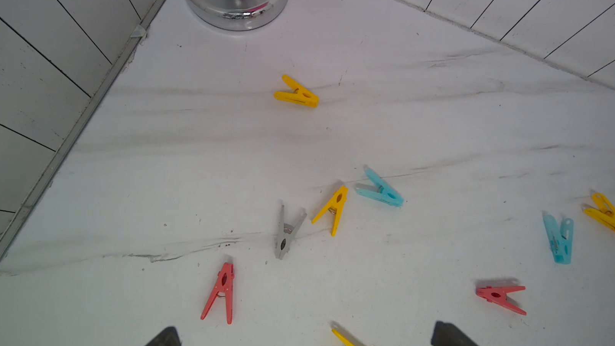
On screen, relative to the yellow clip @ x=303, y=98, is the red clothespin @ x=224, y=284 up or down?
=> down
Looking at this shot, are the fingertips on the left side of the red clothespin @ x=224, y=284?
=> no
